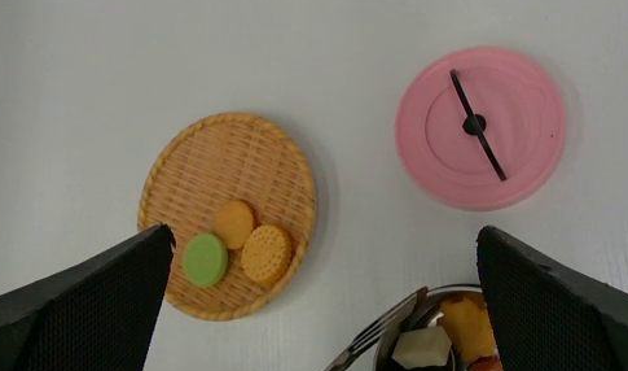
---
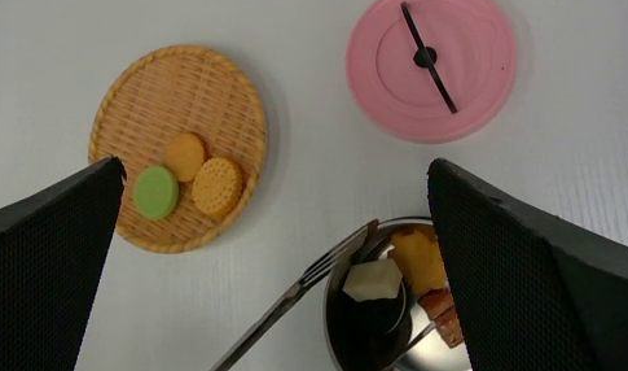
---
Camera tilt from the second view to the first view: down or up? Up
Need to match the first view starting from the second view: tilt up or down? Up
